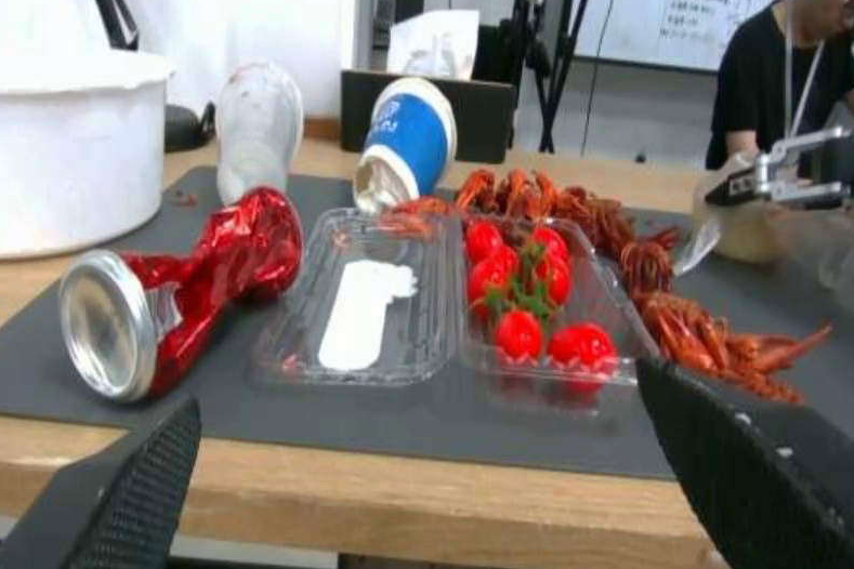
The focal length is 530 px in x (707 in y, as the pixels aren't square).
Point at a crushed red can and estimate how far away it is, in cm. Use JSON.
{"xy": [139, 313], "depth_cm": 23.6}
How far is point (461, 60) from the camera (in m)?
0.713
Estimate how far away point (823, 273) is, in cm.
43.7
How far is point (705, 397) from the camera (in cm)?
9.4
